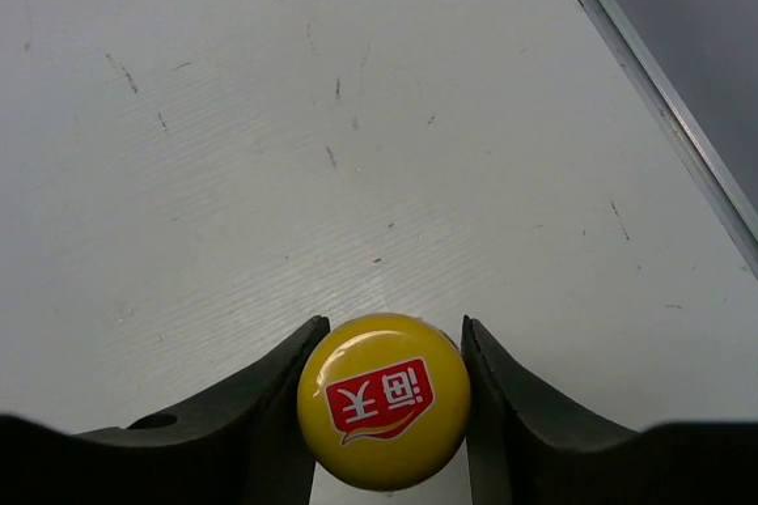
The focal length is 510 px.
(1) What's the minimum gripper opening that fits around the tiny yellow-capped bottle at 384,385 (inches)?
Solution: Approx. 1.3 inches.
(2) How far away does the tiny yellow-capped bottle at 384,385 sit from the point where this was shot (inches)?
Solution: Approx. 4.0 inches.
